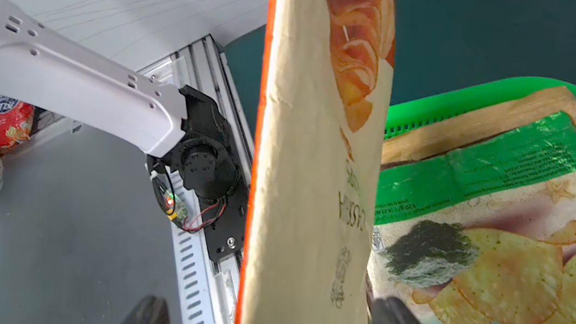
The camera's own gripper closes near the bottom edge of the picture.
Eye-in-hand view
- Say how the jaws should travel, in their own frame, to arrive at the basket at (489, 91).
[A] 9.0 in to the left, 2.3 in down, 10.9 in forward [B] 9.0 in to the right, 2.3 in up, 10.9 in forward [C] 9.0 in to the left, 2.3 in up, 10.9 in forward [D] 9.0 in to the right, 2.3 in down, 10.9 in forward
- [D] 9.0 in to the right, 2.3 in down, 10.9 in forward
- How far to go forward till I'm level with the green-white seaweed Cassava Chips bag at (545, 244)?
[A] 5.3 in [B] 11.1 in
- [A] 5.3 in
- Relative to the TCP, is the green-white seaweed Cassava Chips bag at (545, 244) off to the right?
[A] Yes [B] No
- [A] Yes
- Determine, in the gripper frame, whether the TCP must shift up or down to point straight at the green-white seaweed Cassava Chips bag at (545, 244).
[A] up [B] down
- [B] down
